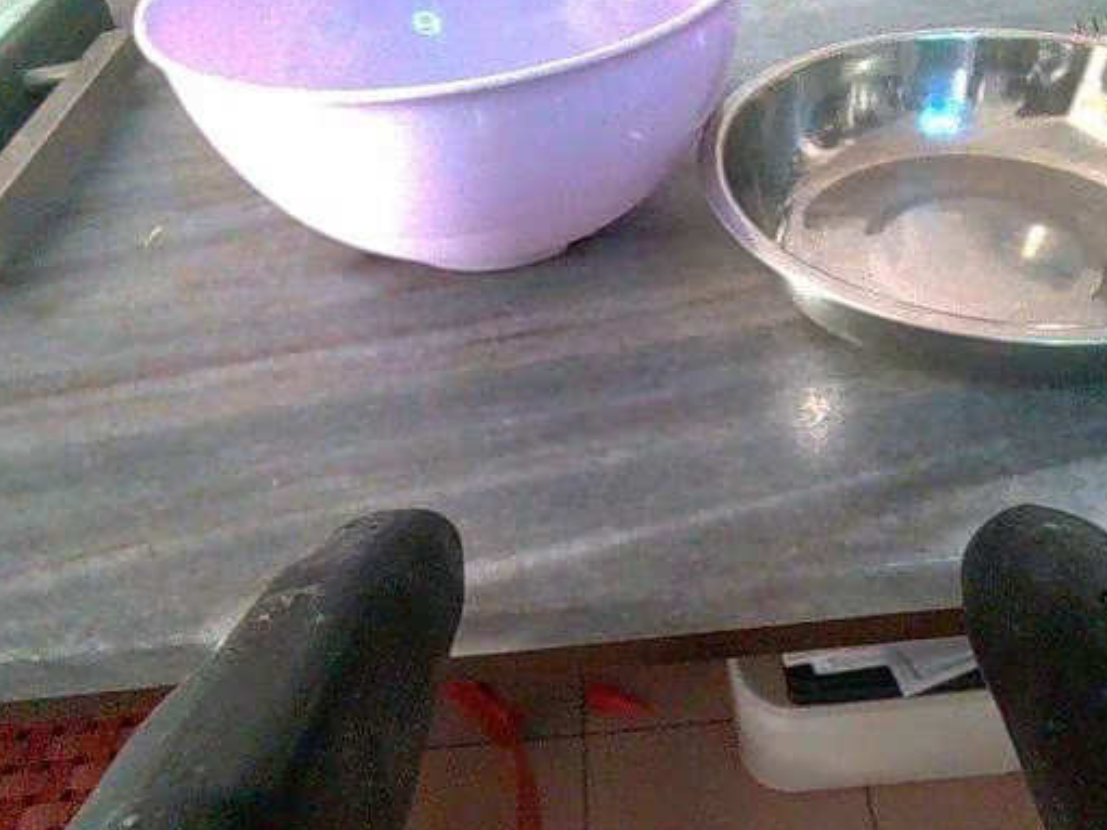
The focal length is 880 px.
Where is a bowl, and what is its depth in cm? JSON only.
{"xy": [445, 128], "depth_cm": 16.5}
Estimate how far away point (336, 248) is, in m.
0.24
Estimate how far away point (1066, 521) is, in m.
0.09
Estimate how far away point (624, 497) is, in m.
0.18
